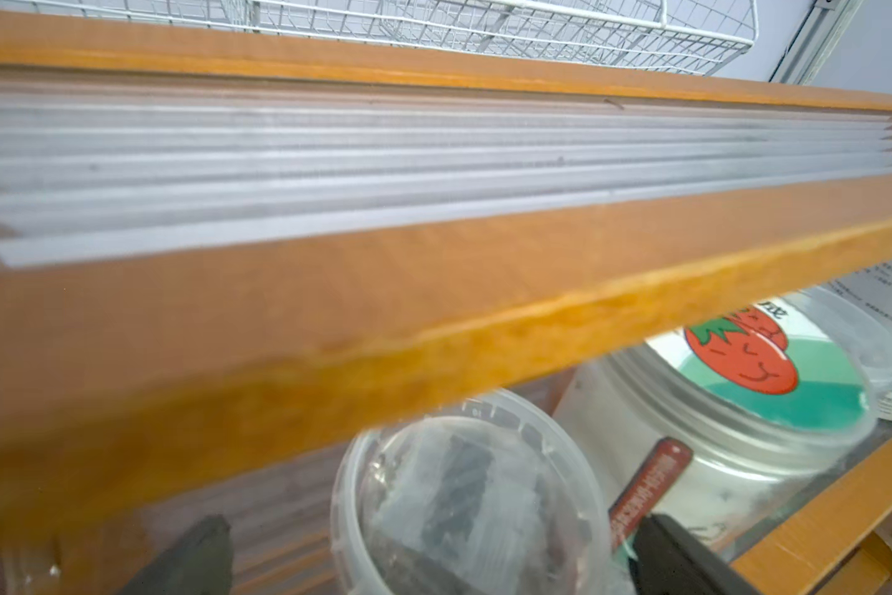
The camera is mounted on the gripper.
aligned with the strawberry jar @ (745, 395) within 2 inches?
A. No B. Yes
A.
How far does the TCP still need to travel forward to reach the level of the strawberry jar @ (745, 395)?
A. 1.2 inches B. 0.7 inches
A.
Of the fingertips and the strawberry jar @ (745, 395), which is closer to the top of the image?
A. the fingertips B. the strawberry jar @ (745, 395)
B.
